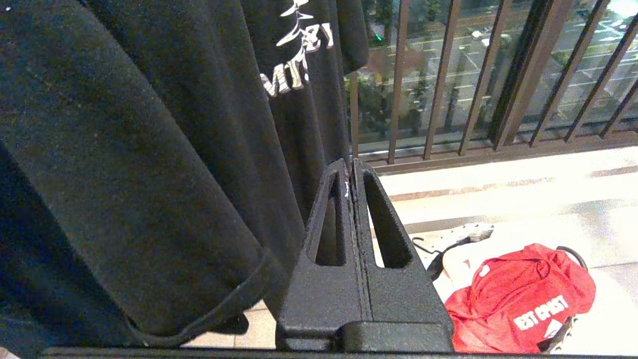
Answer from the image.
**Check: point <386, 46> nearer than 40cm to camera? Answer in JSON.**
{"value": false}

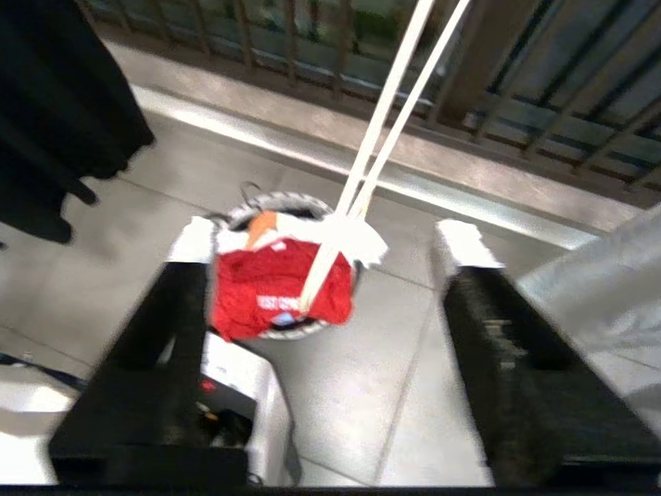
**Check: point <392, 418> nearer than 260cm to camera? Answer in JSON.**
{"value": true}

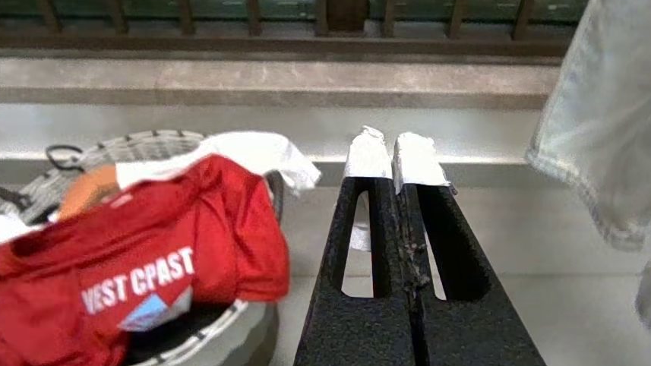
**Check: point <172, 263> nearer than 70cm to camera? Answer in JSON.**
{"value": true}

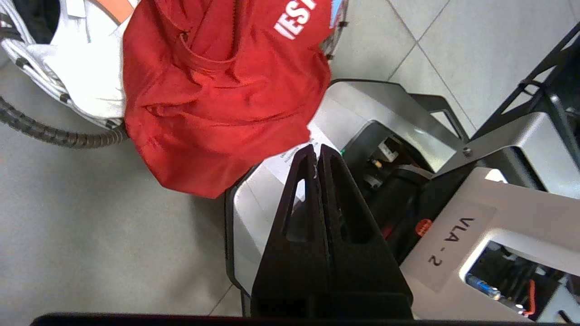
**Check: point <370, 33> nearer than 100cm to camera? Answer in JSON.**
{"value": true}

